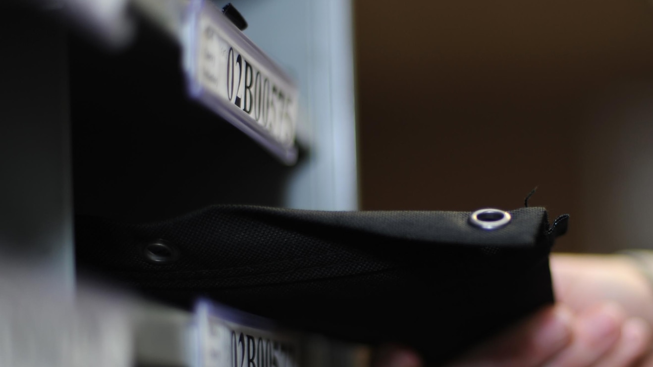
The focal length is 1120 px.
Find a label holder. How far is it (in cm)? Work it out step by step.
Pixel: (239, 82)
Opposite edges: (187, 5), (296, 159)
Size in the image = √((296 − 187)² + (159 − 5)²) = 189 px
Physical size ≈ 6.9 cm
Distance from the camera = focal length × physical size ÷ size in the image = 1120 × 6.9 ÷ 189 = 40.9 cm
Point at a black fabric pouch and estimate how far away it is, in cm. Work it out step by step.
Pixel: (342, 269)
Opposite edges: (80, 253), (548, 281)
Size in the image = √((548 − 80)² + (281 − 253)²) = 469 px
Physical size ≈ 16.5 cm
Distance from the camera = focal length × physical size ÷ size in the image = 1120 × 16.5 ÷ 469 = 39.4 cm
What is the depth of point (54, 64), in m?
0.338
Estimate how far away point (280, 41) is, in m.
0.526
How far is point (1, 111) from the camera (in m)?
0.337
